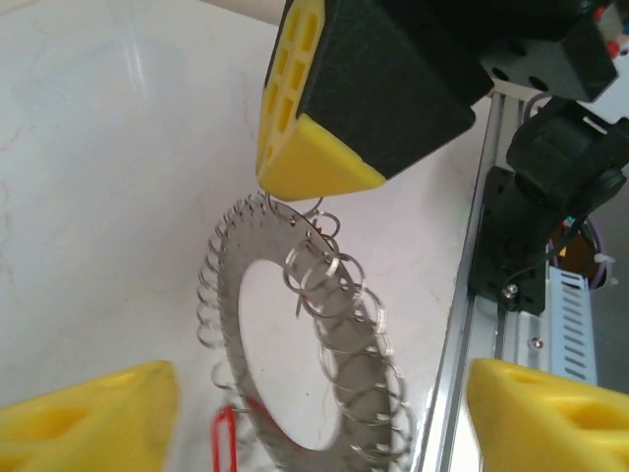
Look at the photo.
(1) Could you estimate how far the spot at 356,209 is from the camera? Use m.
Solution: 0.410 m
(2) Could you estimate how far the tabletop at pixel 87,147 is from the camera? Use m.
Solution: 0.411 m
(3) Could you estimate how far the spot at 303,403 is from the camera? Use m.
Solution: 0.280 m
